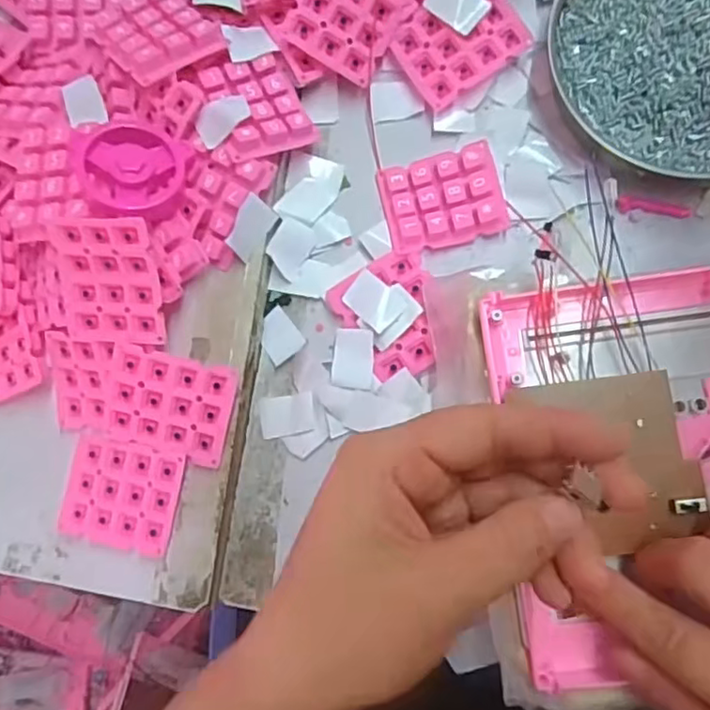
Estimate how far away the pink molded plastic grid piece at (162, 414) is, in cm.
30.9
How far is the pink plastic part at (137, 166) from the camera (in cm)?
29.9
